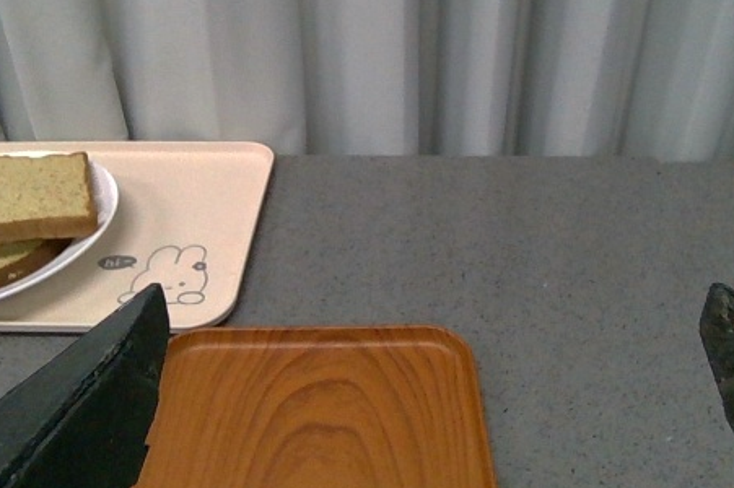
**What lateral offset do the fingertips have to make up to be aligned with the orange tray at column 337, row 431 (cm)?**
Left 2.8 cm.

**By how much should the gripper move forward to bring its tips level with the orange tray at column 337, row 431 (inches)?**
About 7.3 in.

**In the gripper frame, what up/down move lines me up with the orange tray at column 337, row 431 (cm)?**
Down 28.2 cm.

